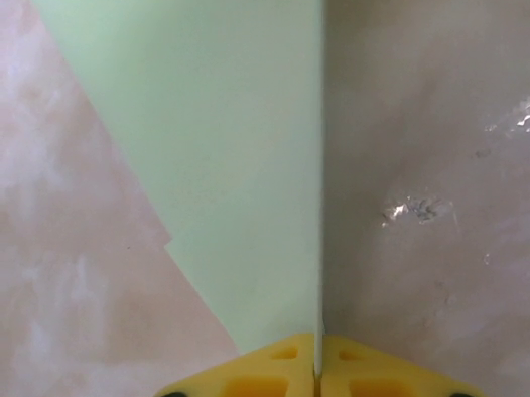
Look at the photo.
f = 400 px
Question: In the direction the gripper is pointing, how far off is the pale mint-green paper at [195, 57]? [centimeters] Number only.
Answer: 4.2

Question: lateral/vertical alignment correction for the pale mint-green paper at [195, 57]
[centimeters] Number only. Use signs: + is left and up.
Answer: [3.3, 6.2]

